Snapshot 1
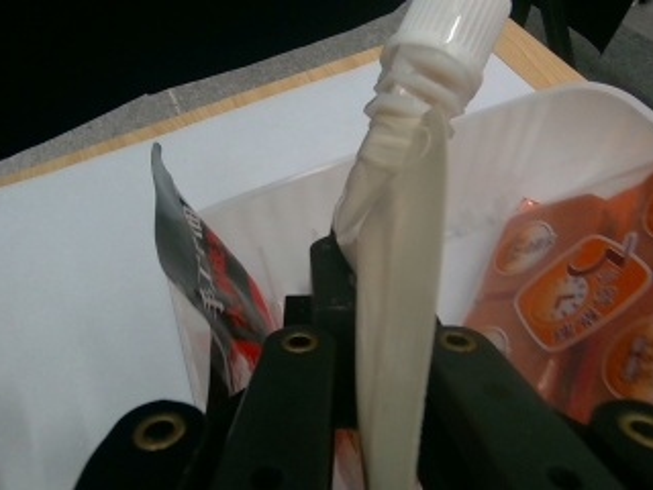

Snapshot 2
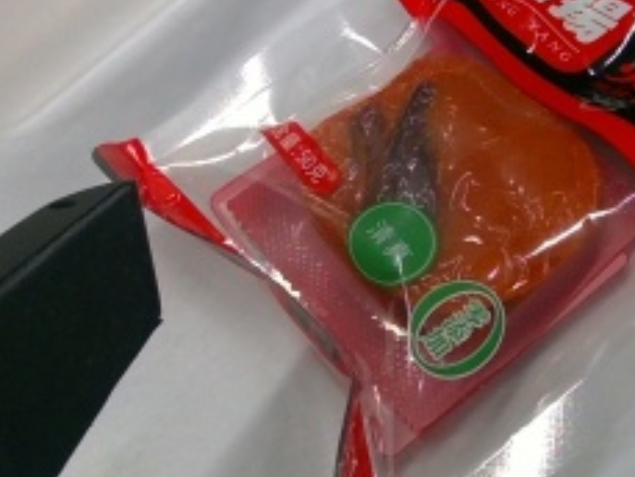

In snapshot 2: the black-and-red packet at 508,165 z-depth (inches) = 4.6
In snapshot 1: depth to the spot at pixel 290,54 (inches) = 49.6
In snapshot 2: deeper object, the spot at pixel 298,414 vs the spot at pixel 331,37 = spot at pixel 331,37
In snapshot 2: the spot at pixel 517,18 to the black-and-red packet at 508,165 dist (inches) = 2.0
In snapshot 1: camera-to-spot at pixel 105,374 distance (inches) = 10.0
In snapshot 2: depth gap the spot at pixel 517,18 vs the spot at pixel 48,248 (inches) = 2.7
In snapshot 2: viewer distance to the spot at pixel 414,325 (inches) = 4.2
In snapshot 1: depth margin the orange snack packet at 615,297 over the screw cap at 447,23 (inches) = 3.6
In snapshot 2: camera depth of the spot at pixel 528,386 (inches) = 4.6
